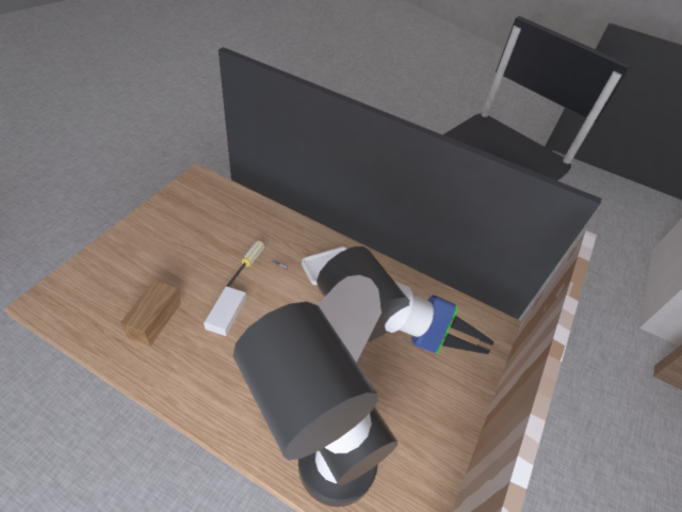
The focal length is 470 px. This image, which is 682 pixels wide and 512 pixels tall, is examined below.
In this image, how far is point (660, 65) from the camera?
214.1 cm

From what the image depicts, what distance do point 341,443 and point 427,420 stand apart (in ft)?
1.219

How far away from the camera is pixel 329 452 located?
664mm

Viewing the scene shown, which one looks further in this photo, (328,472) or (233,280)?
(233,280)

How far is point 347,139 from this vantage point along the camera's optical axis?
1.197m

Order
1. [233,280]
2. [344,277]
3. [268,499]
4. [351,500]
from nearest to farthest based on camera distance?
[344,277] < [351,500] < [233,280] < [268,499]

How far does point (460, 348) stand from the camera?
820mm

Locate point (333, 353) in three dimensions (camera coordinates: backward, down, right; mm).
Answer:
(-452, 93, -8)

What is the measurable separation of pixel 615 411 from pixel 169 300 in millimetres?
1548

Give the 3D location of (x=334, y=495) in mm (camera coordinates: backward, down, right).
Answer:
(-779, 395, -11)

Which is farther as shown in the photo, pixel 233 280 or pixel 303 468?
pixel 233 280

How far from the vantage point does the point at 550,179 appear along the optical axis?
1.008 meters

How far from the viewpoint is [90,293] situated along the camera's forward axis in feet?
3.351

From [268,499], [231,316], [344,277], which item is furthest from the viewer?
[268,499]

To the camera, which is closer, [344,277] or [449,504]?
[344,277]

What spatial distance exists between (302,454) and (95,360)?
64.0cm

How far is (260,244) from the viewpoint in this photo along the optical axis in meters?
1.128

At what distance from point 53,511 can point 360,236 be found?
1.142 meters

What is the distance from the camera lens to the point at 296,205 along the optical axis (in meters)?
1.470

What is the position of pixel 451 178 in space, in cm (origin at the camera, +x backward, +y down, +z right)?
(-111.7, -18.3, 26.1)

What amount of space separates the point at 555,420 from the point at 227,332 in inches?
47.98

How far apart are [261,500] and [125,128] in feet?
6.261

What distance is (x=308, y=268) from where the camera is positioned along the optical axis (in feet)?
3.685
